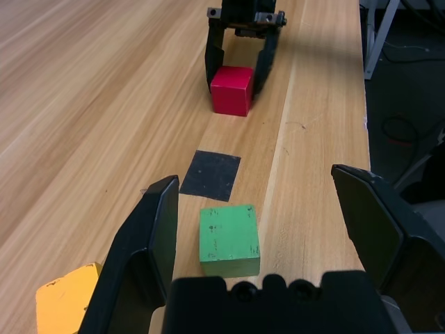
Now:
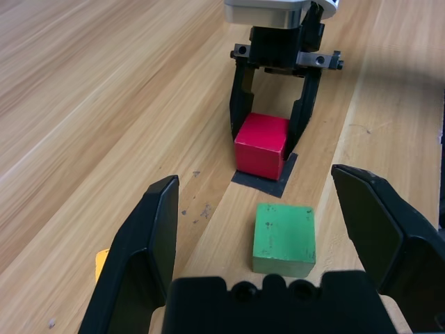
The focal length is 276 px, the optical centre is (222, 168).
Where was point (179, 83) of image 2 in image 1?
[120, 104]
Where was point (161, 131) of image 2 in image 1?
[105, 154]
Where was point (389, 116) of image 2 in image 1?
[320, 110]
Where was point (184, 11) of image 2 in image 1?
[120, 34]
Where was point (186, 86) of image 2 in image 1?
[127, 106]
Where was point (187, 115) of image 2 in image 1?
[130, 135]
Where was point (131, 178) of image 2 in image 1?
[76, 205]
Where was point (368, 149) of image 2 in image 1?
[305, 143]
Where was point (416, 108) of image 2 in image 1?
[343, 100]
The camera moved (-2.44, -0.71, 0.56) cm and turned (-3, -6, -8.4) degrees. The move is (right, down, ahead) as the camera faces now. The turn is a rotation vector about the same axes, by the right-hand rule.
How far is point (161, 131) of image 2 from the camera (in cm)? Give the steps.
In image 1: (105, 154)
Lens distortion: small
Corrected for the turn = (105, 154) rotated by (3, 6, 8.4) degrees = (141, 126)
Disparity in x = 141 - 161 = -20 px
Pixels from centre = 141 - 222 = -81 px
Depth = (focal length * move right - pixels from centre * move ahead) / disparity = (276 * (-2.44) - (-81) * 0.56) / (-20) = (-673.44 - (-45.36)) / (-20) = -628.08 / (-20) = 31.4 cm
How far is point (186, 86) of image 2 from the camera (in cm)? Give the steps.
In image 1: (127, 106)
Lens distortion: small
Corrected for the turn = (127, 106) rotated by (3, 6, 8.4) degrees = (168, 82)
Disparity in x = 168 - 186 = -18 px
Pixels from centre = 168 - 222 = -54 px
Depth = (focal length * move right - pixels from centre * move ahead) / disparity = (276 * (-2.44) - (-54) * 0.56) / (-18) = (-673.44 - (-30.24)) / (-18) = -643.2 / (-18) = 35.7 cm
